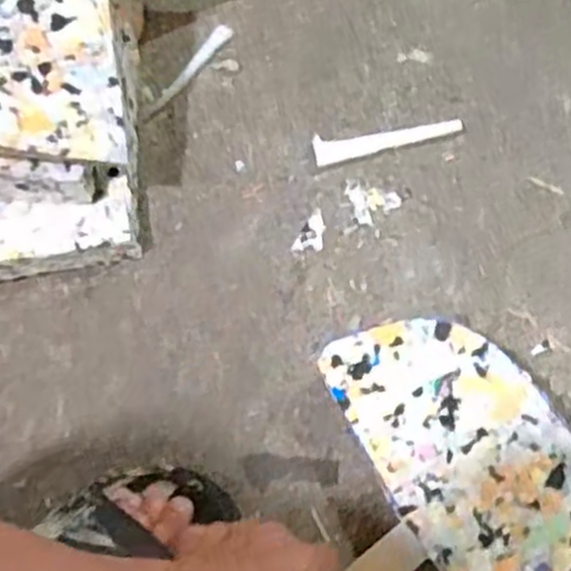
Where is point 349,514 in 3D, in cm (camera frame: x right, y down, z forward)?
(4.9, 16.6, 58.9)

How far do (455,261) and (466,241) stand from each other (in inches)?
0.77

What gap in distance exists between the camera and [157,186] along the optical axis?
2.265 ft

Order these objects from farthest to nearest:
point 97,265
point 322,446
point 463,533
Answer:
point 97,265 → point 322,446 → point 463,533

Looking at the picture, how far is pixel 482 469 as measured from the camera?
52.8 cm

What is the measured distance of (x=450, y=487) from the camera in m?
0.528

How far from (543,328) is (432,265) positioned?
0.102 meters

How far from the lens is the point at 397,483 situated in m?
0.535

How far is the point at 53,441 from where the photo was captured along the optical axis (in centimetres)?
63.5

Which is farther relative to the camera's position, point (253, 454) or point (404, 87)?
point (404, 87)

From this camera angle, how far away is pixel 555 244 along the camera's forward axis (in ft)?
2.048

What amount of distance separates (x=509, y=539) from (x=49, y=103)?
443 mm

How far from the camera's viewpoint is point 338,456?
1.977 ft

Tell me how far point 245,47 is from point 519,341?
0.360 metres

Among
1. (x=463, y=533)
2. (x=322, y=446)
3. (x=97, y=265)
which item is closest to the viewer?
(x=463, y=533)

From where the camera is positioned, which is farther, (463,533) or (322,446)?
(322,446)

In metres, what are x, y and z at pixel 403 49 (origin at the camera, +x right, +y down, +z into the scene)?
(0.108, -0.216, 0.700)

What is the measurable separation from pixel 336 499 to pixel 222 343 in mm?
148

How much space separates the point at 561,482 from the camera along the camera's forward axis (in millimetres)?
516

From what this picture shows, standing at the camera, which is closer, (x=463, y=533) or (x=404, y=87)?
(x=463, y=533)

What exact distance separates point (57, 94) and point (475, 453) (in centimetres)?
39.3

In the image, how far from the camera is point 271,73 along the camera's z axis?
709 mm

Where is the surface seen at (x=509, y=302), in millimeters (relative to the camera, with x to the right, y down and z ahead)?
(179, 14, 617)
